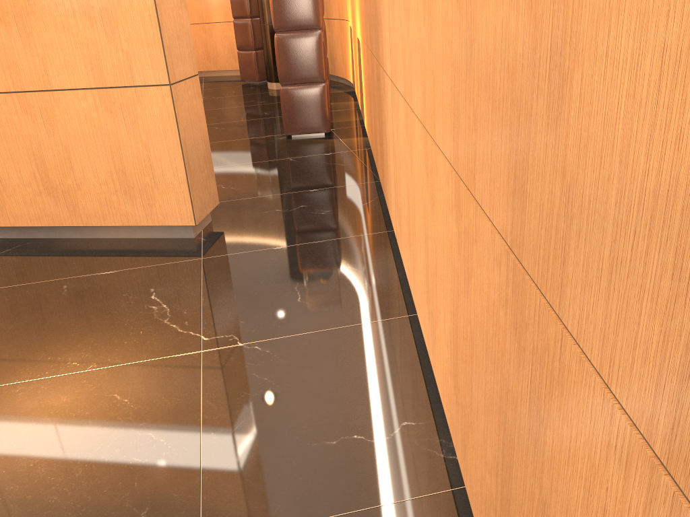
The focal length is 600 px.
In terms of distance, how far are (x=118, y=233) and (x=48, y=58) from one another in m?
1.08

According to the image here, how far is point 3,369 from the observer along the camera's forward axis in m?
2.49

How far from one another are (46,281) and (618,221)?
3.28m

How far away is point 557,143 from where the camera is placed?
75 cm

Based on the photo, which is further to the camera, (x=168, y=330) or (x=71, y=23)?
(x=71, y=23)

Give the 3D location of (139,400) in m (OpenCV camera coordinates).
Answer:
(-0.77, 0.53, 2.23)

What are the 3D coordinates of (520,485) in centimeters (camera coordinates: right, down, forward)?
(31, 40, 105)

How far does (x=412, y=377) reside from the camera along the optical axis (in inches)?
88.7

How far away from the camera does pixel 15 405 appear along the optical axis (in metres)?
2.26

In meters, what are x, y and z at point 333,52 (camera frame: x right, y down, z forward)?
(-0.17, -3.18, 9.24)

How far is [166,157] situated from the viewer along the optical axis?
346 cm

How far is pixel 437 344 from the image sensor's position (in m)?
1.94

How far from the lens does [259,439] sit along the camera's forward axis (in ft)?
6.54

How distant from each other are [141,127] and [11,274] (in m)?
1.11

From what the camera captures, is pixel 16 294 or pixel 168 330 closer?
pixel 168 330

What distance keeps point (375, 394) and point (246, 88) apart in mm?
8144

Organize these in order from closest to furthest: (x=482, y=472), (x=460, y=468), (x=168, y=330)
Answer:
1. (x=482, y=472)
2. (x=460, y=468)
3. (x=168, y=330)

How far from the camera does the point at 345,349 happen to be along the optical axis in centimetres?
246

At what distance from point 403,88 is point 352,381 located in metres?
1.17

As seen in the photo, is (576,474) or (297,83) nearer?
(576,474)

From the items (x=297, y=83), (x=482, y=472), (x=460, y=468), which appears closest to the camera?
(x=482, y=472)

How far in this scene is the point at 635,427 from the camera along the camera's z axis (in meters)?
0.61

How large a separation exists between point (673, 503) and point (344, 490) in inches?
53.2
